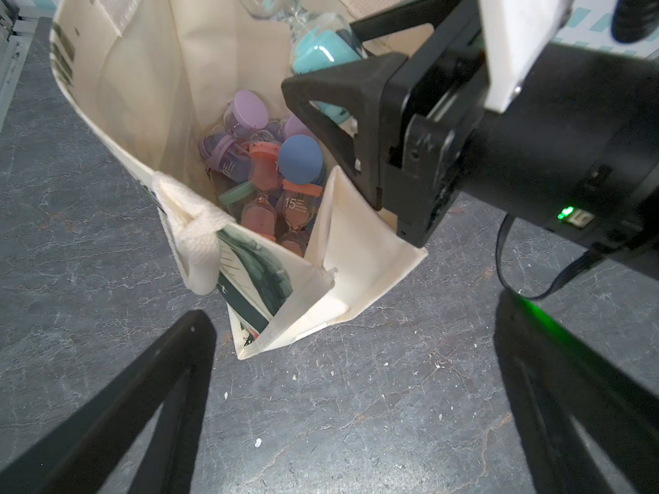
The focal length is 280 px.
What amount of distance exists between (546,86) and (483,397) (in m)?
0.422

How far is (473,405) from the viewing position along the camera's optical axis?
15.62 inches

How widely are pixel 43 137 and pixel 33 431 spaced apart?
1.144 feet

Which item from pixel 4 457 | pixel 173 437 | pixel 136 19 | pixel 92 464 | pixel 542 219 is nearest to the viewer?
pixel 92 464

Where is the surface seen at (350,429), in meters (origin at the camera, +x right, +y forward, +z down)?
(0.023, 0.336, 0.202)

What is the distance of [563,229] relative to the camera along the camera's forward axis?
0.102m

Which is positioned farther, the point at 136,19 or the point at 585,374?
the point at 136,19

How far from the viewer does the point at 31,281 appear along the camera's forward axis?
0.295 meters

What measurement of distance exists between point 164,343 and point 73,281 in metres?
0.344

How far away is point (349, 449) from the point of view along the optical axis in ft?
1.073

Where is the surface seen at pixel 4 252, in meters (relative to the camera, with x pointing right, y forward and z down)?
(-0.378, 0.298, 0.006)

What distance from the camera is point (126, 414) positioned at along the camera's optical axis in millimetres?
59

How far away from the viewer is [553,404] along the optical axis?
3.08 inches

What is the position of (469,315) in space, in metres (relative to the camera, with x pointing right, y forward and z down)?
(0.211, 0.437, 0.097)

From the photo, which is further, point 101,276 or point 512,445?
point 512,445

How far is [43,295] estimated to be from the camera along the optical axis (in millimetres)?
293

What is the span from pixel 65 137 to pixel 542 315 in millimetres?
552

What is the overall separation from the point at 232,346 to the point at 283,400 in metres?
0.084

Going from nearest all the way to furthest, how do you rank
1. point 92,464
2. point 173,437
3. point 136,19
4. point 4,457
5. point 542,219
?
point 92,464 → point 173,437 → point 542,219 → point 136,19 → point 4,457

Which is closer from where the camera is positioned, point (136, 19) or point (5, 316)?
point (136, 19)

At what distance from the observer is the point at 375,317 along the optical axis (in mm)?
401

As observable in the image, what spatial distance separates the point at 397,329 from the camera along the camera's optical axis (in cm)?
40.3

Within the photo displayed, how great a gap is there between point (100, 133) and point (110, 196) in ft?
1.039
